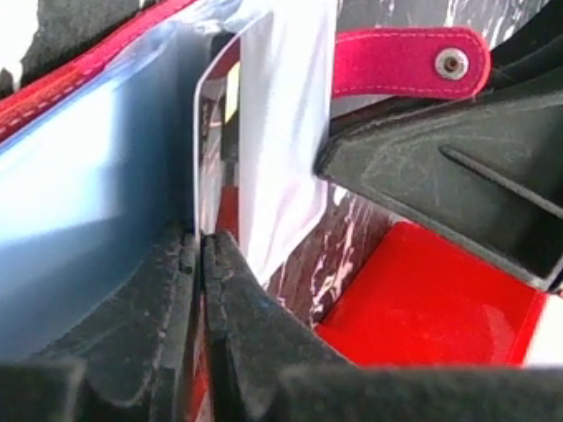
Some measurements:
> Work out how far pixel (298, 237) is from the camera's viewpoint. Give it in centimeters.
22.0 centimeters
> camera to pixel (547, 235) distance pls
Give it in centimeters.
23.0 centimeters
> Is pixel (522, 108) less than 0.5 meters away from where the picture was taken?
yep
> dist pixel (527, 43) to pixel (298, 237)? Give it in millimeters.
102 millimeters
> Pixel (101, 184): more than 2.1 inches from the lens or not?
yep
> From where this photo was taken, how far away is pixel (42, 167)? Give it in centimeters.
11.3 centimeters
